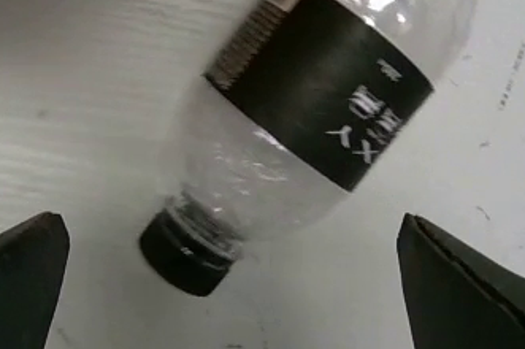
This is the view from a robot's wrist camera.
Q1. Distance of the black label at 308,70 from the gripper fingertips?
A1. Around 5.5 centimetres.

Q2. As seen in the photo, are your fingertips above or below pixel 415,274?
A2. Above.

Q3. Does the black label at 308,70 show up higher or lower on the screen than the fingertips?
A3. Higher.

